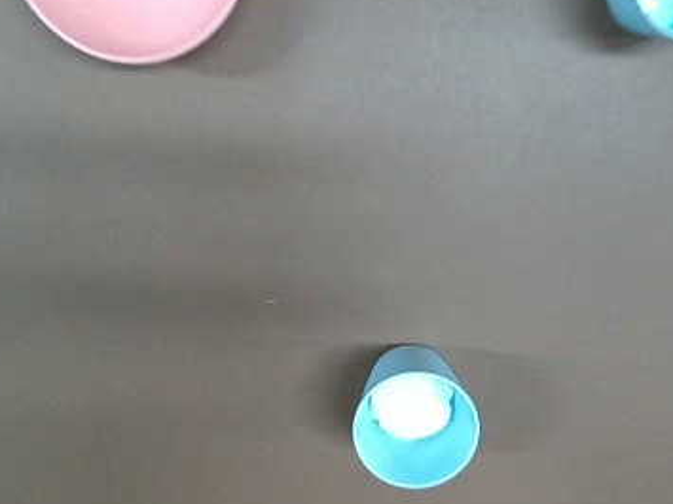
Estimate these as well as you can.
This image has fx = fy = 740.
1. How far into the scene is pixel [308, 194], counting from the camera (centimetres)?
49.3 centimetres.
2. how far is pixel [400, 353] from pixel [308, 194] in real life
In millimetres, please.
124 millimetres.
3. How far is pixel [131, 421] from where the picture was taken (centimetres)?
53.4 centimetres.
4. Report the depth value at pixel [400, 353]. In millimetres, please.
494 millimetres.
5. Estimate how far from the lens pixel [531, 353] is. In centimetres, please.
50.5 centimetres.
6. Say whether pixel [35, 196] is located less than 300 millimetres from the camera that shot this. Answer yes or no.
No.
